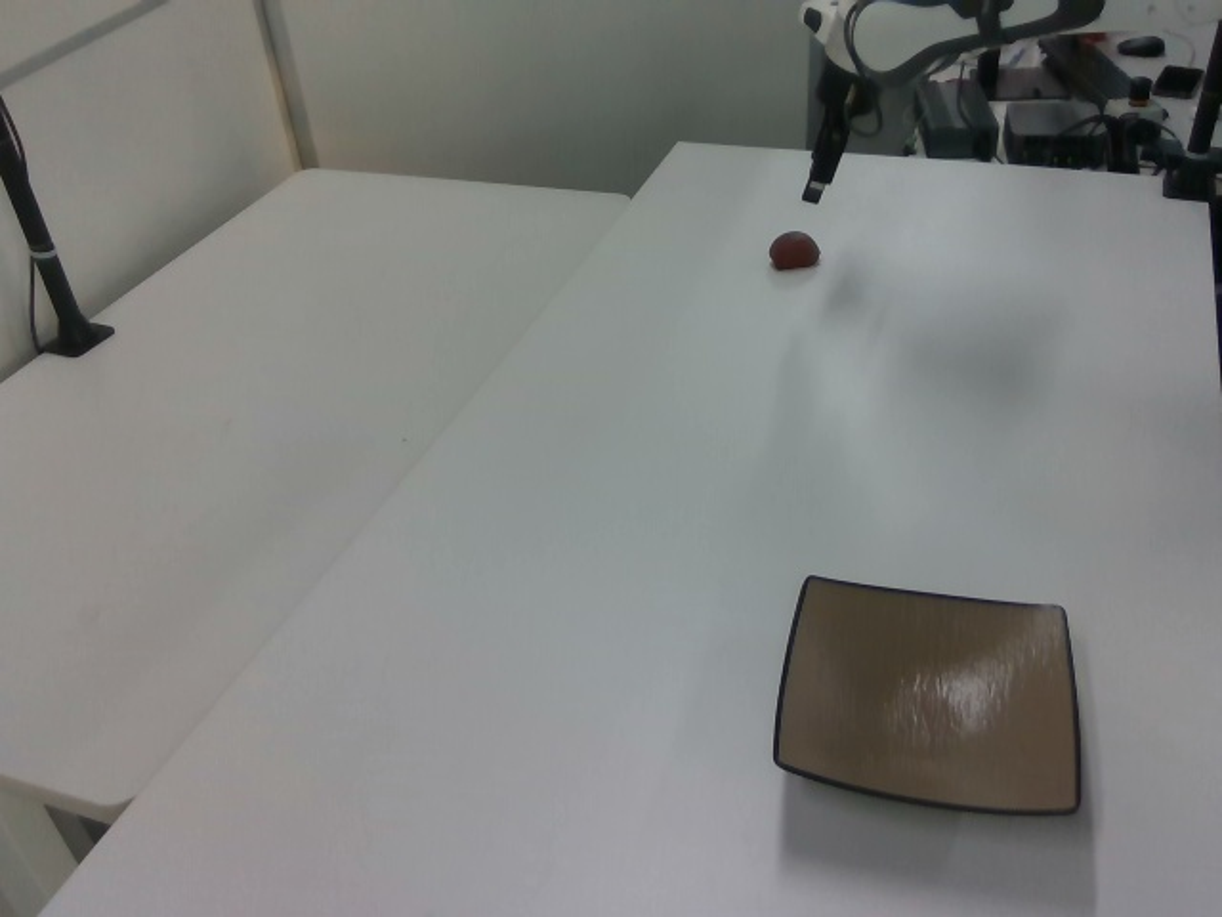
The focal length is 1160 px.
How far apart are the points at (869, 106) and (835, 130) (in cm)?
4.7
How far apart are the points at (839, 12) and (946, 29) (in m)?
0.213
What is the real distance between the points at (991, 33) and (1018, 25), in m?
0.026
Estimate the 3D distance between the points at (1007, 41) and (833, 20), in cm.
27.1
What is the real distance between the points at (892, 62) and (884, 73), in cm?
1.7
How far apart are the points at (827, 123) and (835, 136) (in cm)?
4.7
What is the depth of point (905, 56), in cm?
114.6
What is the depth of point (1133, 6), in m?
1.021
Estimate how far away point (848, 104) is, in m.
1.341
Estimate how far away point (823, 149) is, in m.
1.355
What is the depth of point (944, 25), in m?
1.110
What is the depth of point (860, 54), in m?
1.179
